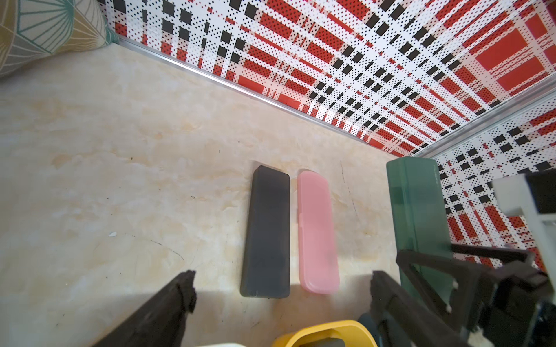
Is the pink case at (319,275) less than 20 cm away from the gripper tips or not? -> No
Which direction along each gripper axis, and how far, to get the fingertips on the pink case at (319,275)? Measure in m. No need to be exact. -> The TCP reaches the pink case at (319,275) after a tool-frame translation of 0.06 m to the right, 0.20 m down and 0.15 m forward.
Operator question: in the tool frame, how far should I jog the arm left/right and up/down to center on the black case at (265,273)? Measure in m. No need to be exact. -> Go 0.02 m to the left and 0.16 m down.
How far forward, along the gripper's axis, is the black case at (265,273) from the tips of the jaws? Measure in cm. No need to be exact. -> I'd say 12 cm.
